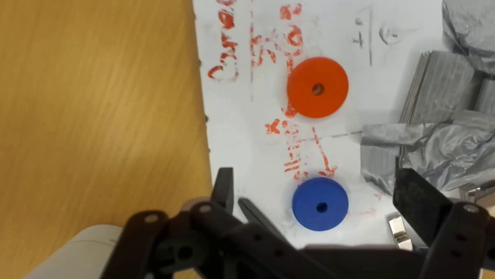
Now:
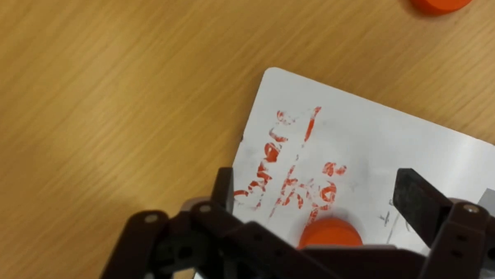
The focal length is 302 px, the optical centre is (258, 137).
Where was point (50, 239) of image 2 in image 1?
[80, 175]
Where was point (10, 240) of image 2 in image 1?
[50, 189]
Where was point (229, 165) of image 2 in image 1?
[195, 47]
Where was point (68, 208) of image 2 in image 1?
[81, 143]
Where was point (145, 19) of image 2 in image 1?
out of view
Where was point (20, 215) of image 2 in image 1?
[48, 163]
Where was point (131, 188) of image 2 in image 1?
[124, 104]
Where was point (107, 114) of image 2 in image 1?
[74, 44]
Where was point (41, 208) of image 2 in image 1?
[61, 151]
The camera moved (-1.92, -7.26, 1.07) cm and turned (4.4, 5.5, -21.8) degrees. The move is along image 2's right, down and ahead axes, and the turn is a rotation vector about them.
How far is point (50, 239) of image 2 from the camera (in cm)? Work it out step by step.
Match in image 1: (80, 175)
Lens distortion: small
Without the rotation = (80, 175) rotated by (-4.4, -5.5, 21.8) degrees = (32, 122)
Parallax in y = 122 - 239 = -117 px
Pixels from centre = 122 - 137 = -15 px
Depth = (focal length * move down - pixels from centre * move ahead) / parallax = (302 * (-7.26) - (-15) * 1.07) / (-117) = (-2192.52 - (-16.05)) / (-117) = -2176.47 / (-117) = 18.6 cm
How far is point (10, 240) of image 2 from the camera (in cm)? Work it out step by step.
Match in image 1: (50, 189)
Lens distortion: small
Without the rotation = (50, 189) rotated by (-4.4, -5.5, 21.8) degrees = (-6, 123)
Parallax in y = 123 - 240 = -117 px
Pixels from centre = 123 - 137 = -14 px
Depth = (focal length * move down - pixels from centre * move ahead) / parallax = (302 * (-7.26) - (-14) * 1.07) / (-117) = (-2192.52 - (-14.98)) / (-117) = -2177.54 / (-117) = 18.6 cm
